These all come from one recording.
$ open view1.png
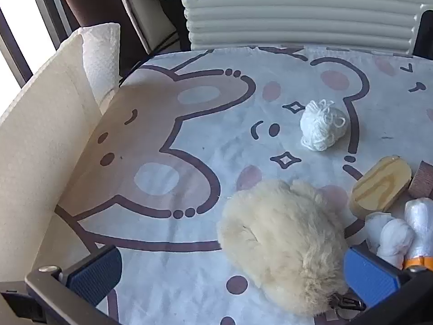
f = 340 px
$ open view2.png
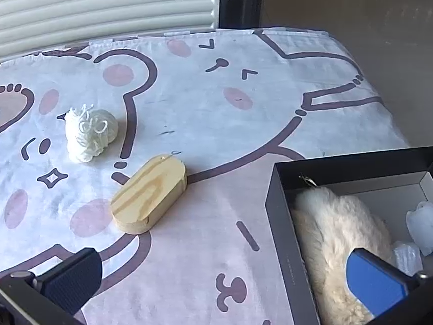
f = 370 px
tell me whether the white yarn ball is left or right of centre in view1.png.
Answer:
Right
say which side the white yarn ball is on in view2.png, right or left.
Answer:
Left
